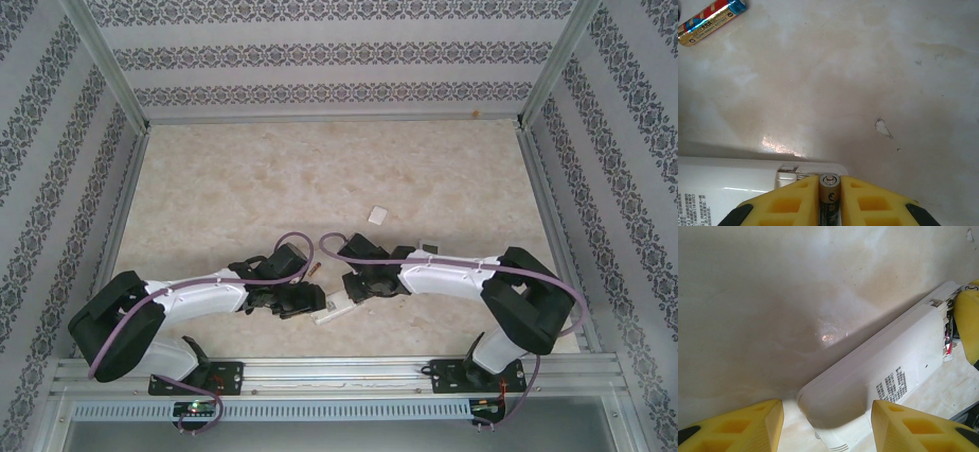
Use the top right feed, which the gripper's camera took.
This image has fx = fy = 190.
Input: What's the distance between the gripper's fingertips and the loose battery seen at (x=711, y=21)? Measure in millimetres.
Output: 105
